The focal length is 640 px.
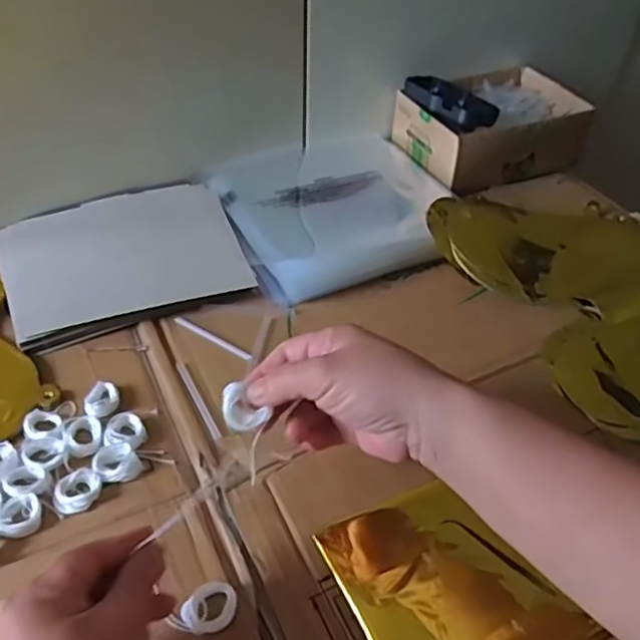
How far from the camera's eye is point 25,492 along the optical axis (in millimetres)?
420

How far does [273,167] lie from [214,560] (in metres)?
0.470

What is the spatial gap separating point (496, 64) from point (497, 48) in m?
0.021

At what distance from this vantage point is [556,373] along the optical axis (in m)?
0.514

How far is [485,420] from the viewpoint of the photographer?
1.062ft

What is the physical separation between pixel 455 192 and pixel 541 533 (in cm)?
45.0

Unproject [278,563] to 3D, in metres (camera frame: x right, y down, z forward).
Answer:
(-0.026, 0.152, 0.400)

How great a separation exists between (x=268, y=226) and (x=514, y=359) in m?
0.260

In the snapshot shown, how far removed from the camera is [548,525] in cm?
30.9

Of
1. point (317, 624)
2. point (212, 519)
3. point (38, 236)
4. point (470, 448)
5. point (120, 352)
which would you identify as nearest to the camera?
point (470, 448)

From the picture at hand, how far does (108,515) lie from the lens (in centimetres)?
41.8

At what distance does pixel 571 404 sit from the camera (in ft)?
1.623

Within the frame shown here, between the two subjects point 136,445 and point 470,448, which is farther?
point 136,445

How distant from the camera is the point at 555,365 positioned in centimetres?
51.8

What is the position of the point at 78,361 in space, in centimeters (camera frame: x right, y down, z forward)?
(-19.4, 3.3, 51.5)

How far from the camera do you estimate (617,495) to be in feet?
0.971

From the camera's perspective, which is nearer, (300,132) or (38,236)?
(38,236)

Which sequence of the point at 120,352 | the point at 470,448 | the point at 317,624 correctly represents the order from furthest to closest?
the point at 120,352 > the point at 317,624 > the point at 470,448

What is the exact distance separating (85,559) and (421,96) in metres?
0.576

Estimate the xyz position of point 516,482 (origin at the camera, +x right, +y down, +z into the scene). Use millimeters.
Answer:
(96, 80, 315)

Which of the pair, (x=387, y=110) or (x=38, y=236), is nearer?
(x=38, y=236)

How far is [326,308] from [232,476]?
186 mm

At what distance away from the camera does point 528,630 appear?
0.376 meters
